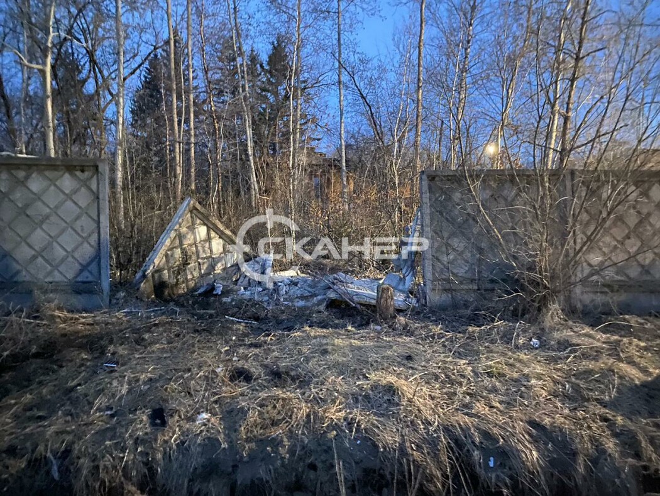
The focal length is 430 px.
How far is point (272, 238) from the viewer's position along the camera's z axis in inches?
354

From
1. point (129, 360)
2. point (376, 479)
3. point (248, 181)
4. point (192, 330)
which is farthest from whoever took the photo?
point (248, 181)

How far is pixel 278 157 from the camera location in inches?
480

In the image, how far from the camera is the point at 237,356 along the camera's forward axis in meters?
3.78

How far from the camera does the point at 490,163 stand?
6.00 m

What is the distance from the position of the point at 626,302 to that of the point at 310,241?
18.7 feet

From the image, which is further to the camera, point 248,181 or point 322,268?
point 248,181

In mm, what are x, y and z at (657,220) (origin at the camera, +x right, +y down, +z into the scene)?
(3796, -320, 5020)

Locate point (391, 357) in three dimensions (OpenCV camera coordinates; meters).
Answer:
(0.53, 0.94, 3.72)

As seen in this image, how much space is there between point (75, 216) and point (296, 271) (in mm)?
3375

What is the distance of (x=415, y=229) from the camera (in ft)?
19.9

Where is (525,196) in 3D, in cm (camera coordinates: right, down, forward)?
(213, -56, 472)

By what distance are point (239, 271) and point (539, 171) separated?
467 cm

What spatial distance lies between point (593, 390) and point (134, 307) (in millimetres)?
4766

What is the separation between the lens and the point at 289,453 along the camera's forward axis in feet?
8.45

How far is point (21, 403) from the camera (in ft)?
9.84

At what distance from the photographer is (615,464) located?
2.62 metres

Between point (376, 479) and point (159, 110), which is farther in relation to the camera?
point (159, 110)

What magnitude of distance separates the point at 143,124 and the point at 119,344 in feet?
48.6

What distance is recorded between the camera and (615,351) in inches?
154

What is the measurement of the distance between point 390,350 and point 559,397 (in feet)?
4.43

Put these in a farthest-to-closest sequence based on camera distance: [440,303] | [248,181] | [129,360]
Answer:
[248,181] → [440,303] → [129,360]

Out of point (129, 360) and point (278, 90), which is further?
point (278, 90)
